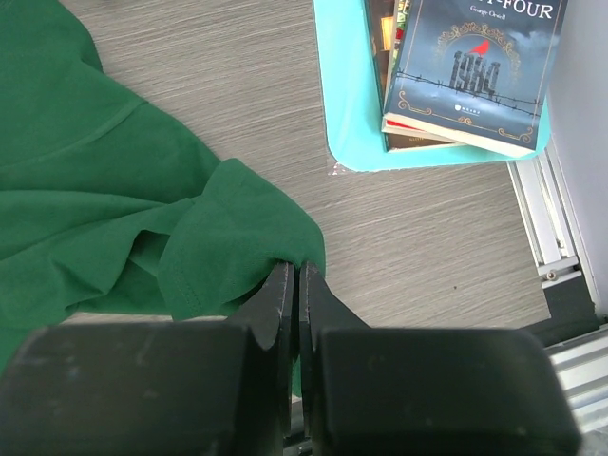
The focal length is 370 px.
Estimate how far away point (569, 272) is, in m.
0.428
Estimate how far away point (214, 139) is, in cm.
37.6
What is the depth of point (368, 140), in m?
0.390
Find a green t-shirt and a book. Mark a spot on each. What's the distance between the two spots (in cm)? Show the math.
Green t-shirt: pixel (125, 218), depth ~ 32.0 cm
Book: pixel (469, 83), depth ~ 35.0 cm
Gap in the image plane ~ 33.7 cm
Depth gap = 35.0 - 32.0 = 3.0 cm
Total distance = sqrt(gap in the image plane**2 + depth gap**2) = sqrt(33.7**2 + 3.0**2) = 33.8 cm
